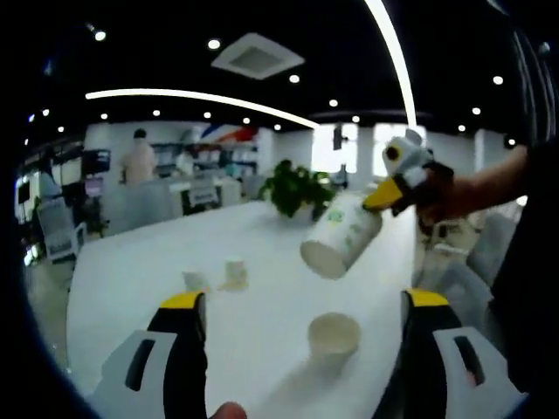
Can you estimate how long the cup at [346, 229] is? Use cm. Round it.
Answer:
8 centimetres.
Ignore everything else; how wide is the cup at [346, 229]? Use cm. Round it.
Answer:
5 centimetres.
